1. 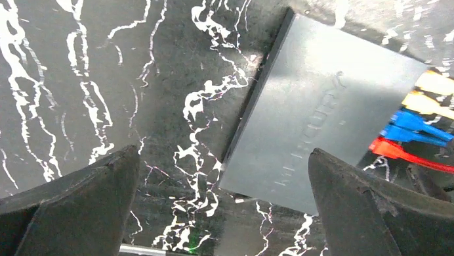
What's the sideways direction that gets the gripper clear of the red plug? left
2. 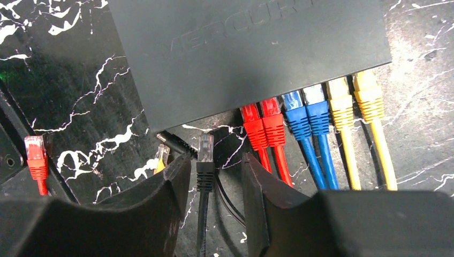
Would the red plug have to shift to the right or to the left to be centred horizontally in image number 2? right
